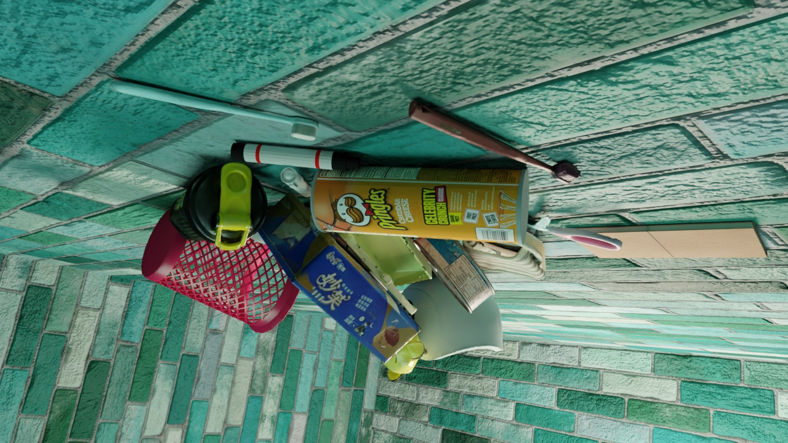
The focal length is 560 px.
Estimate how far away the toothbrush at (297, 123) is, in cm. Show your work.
Edges: (111, 81), (316, 132)
Actual size across the view ≈ 18.7 cm
Apparent size = √((316 - 111)² + (132 - 81)²) = 211 px
Distance from the camera = focal length × actual size / apparent size = 560 × 18.7 / 211 = 49.6 cm
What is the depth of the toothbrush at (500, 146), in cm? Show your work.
Edges: (409, 106), (579, 177)
Actual size across the view ≈ 15.9 cm
Apparent size = √((579 - 409)² + (177 - 106)²) = 184 px
Distance from the camera = focal length × actual size / apparent size = 560 × 15.9 / 184 = 48.4 cm
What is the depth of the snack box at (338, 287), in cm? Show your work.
Edges: (268, 212), (400, 348)
Actual size across the view ≈ 24.6 cm
Apparent size = √((400 - 268)² + (348 - 212)²) = 190 px
Distance from the camera = focal length × actual size / apparent size = 560 × 24.6 / 190 = 72.5 cm
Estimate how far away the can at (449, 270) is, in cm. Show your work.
Edges: (419, 237), (475, 308)
Actual size across the view ≈ 12.7 cm
Apparent size = √((475 - 419)² + (308 - 237)²) = 90 px
Distance from the camera = focal length × actual size / apparent size = 560 × 12.7 / 90 = 79.0 cm
